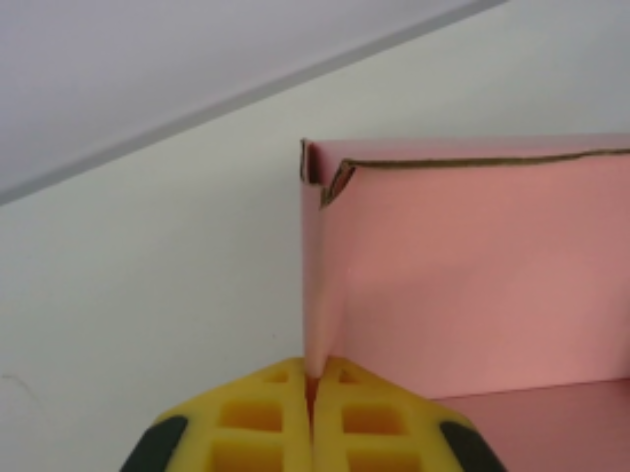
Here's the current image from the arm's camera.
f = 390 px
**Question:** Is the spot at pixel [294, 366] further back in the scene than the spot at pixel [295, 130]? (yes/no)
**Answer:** no

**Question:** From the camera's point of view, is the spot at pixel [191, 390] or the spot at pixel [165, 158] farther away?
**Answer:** the spot at pixel [165, 158]

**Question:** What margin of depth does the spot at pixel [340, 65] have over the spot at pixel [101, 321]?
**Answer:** roughly 119 millimetres

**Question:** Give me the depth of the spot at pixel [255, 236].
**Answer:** roughly 350 millimetres

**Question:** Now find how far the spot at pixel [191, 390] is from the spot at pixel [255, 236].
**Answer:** roughly 137 millimetres

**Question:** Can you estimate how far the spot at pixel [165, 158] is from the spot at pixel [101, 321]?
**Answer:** roughly 180 millimetres

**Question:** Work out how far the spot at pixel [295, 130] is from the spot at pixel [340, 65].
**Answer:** roughly 114 millimetres

